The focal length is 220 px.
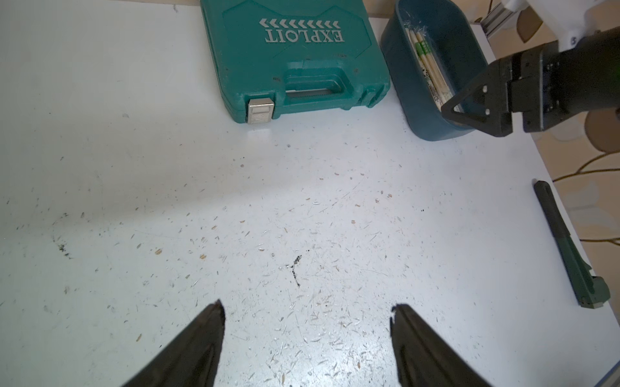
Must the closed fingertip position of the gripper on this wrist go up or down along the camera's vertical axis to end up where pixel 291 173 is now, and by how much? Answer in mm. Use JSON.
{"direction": "up", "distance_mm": 75}

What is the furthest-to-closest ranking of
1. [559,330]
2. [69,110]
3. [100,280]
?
[559,330] > [69,110] > [100,280]

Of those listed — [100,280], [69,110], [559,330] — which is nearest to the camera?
[100,280]

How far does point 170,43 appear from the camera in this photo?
29.8 cm

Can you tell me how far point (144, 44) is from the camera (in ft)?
0.942

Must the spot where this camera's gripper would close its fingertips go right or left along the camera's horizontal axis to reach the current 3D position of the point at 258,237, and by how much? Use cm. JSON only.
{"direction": "left", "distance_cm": 6.3}

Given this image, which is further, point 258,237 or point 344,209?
point 344,209

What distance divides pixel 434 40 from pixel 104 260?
2.229 feet

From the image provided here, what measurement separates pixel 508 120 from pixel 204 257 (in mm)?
355

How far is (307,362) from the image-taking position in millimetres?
248

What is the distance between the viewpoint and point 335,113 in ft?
1.145

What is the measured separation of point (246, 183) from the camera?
281 mm

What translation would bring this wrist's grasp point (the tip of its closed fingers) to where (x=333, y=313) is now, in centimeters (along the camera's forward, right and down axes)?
(17.4, 3.0, 9.1)

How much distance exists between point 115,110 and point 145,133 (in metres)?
0.043

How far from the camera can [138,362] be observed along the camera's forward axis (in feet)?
0.689

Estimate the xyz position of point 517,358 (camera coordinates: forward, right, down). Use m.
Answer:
(0.332, 0.321, 0.241)

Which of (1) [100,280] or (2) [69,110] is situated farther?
(2) [69,110]

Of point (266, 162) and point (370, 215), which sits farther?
point (370, 215)

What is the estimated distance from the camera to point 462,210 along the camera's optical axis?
0.374 m

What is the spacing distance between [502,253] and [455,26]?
440 millimetres

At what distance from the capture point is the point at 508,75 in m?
0.211

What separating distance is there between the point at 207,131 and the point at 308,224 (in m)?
0.175

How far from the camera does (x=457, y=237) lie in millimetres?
356

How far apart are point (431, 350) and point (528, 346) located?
0.453 m

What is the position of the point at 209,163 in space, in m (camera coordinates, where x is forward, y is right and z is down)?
(0.274, -0.126, -0.035)

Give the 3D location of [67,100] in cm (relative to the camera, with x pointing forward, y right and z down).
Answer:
(24.7, -27.6, -9.8)

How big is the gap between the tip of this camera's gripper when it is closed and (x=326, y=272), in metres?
0.191
